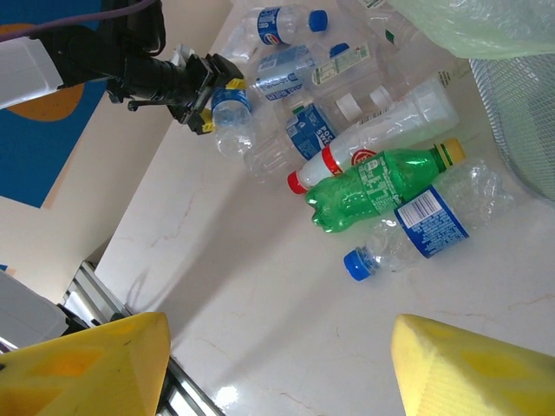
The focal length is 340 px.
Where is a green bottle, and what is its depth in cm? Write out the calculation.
Pixel: (390, 178)
Opposite edges: (312, 216), (460, 145)
Size in the image = sqrt((460 - 312)**2 + (216 - 145)**2) = 164 px
True size ~ 16.0 cm
Depth = focal length * true size / size in the image = 340 * 16.0 / 164 = 33.2 cm
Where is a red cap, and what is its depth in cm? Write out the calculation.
Pixel: (293, 182)
Opposite edges: (290, 174), (301, 193)
Size in the image = sqrt((301 - 290)**2 + (193 - 174)**2) = 22 px
True size ~ 2.8 cm
Depth = focal length * true size / size in the image = 340 * 2.8 / 22 = 43.3 cm
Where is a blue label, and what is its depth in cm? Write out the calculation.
Pixel: (432, 227)
Opposite edges: (413, 198), (445, 247)
Size in the image = sqrt((445 - 413)**2 + (247 - 198)**2) = 59 px
True size ~ 5.0 cm
Depth = focal length * true size / size in the image = 340 * 5.0 / 59 = 28.8 cm
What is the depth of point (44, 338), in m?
0.40
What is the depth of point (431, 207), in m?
0.29
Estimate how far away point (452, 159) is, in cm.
31.8
